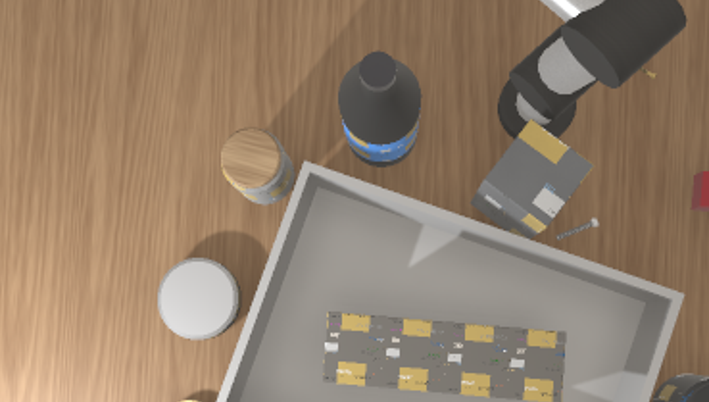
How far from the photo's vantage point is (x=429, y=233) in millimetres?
1232

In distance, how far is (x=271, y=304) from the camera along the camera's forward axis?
3.946 ft

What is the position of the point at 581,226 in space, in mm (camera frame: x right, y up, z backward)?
(236, -26, -1224)

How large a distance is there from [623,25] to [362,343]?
0.41m

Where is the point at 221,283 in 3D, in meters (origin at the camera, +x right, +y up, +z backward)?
(-0.137, -0.086, -1.201)

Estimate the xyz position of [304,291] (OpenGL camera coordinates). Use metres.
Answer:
(-0.053, -0.096, -1.229)

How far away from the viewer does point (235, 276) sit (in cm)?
123.6

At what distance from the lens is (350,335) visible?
107.9 cm

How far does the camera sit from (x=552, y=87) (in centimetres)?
102.9

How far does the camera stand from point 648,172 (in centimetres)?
123.4

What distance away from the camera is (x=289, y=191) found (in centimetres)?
123.6

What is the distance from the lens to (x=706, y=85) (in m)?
1.24

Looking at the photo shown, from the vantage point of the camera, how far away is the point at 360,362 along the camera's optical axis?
107.6cm
